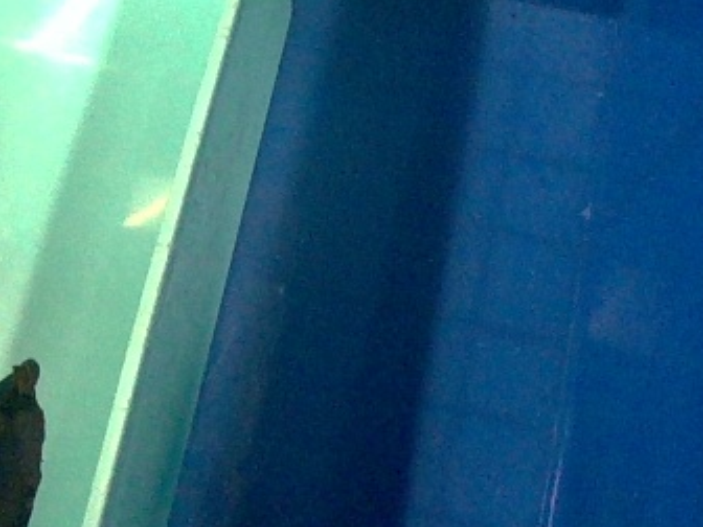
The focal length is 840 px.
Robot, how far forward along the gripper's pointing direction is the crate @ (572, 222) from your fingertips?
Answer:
161 mm more.
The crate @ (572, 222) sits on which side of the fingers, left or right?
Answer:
That's right.
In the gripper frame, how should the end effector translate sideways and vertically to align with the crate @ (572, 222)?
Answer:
You'd move 74 mm to the right and 69 mm down.
